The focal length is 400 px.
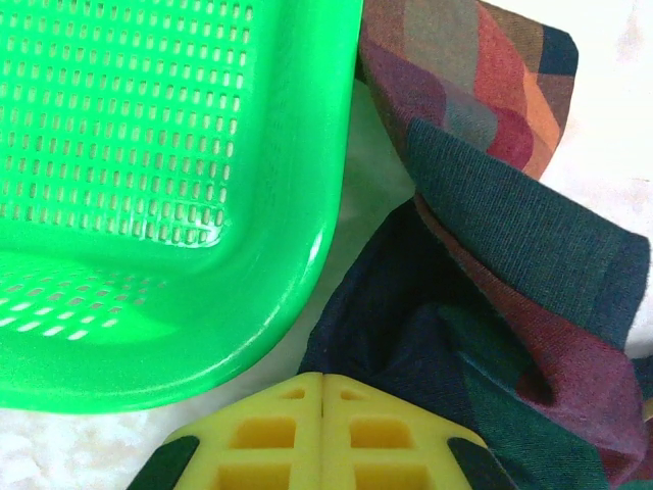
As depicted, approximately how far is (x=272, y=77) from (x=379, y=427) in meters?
0.173

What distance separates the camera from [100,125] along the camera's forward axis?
20.0 centimetres

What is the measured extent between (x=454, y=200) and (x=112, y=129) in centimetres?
17.4

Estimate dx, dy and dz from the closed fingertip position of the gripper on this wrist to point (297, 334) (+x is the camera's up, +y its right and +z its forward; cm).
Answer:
(-1.0, -1.2, 11.2)

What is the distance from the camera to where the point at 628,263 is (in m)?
0.089

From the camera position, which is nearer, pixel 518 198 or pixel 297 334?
pixel 518 198

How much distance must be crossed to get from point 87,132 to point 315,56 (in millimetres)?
145

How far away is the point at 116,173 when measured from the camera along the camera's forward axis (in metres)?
0.202

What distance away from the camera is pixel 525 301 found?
3.86 inches

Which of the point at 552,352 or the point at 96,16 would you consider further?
the point at 96,16

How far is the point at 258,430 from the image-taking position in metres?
0.072

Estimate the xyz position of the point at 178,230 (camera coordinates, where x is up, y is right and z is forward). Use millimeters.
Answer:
(9, -72, 203)

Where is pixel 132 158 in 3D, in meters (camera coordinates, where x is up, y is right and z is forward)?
(0.046, -0.095, 0.203)

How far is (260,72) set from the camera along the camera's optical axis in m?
0.204

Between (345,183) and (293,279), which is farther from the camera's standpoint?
(345,183)

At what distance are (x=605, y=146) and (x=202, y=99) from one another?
0.710 feet

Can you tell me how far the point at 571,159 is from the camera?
8.45 inches

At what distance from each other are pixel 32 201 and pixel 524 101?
242 mm

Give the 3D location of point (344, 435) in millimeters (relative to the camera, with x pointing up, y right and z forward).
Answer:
(-31, 4, 66)

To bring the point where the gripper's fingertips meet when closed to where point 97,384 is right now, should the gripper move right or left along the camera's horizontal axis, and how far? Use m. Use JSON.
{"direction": "left", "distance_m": 0.062}

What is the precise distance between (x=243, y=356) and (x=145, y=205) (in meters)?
0.123

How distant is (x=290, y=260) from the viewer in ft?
0.367

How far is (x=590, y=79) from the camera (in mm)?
216

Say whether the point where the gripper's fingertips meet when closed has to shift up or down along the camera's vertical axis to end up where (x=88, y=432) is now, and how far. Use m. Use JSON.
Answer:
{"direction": "down", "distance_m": 0.059}

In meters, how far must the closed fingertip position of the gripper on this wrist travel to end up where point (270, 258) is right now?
0.042
